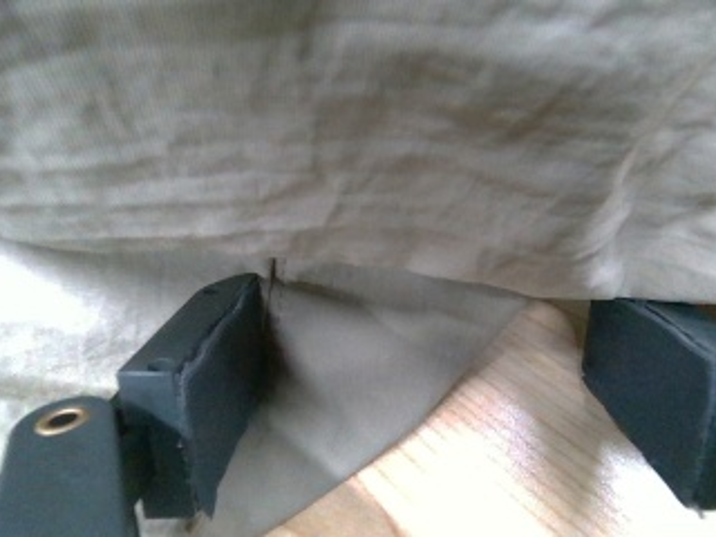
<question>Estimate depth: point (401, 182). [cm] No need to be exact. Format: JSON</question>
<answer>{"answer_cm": 7}</answer>
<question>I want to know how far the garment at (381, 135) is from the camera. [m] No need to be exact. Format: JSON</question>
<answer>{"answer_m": 0.06}</answer>
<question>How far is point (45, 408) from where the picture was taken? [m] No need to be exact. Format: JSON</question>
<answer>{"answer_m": 0.06}</answer>
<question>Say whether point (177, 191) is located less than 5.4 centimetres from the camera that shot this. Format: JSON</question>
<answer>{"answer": false}</answer>
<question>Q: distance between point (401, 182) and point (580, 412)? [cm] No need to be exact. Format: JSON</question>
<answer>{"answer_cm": 7}</answer>
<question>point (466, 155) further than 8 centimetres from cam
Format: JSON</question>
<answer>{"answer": false}</answer>
